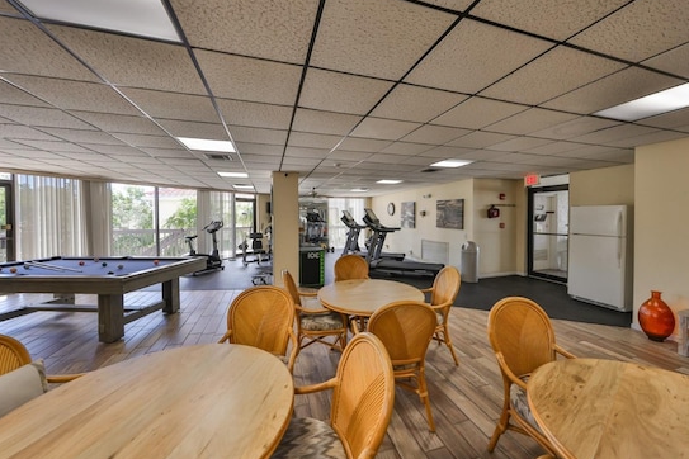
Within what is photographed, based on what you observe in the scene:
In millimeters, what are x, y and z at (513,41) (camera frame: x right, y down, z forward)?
(876, -978, 1375)

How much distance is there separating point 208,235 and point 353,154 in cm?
628

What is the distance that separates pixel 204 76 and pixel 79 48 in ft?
1.99

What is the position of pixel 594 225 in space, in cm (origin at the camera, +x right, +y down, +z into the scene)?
(396, -9, 428)

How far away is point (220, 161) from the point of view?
14.9ft

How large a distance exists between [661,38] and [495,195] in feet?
17.2

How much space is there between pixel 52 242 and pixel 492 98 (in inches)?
310

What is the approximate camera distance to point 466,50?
4.81 feet

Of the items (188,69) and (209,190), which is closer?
(188,69)

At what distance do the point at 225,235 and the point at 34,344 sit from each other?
6.22 metres

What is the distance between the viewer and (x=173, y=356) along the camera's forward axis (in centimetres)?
147

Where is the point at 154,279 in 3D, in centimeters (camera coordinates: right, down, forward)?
(-227, 58, 348)

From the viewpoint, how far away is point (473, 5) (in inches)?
45.3

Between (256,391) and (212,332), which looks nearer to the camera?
(256,391)

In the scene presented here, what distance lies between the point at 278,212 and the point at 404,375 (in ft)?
12.8

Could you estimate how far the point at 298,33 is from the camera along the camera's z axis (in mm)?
1365

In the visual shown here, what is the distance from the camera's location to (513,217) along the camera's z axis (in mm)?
6378

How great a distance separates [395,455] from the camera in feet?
5.54

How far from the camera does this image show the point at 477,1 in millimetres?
1129

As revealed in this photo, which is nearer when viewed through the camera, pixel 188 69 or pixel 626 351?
pixel 188 69

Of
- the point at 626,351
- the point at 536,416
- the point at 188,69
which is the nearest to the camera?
the point at 536,416

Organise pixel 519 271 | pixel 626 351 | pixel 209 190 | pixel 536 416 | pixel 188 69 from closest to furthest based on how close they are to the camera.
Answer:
1. pixel 536 416
2. pixel 188 69
3. pixel 626 351
4. pixel 519 271
5. pixel 209 190

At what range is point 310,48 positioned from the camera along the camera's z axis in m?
1.49
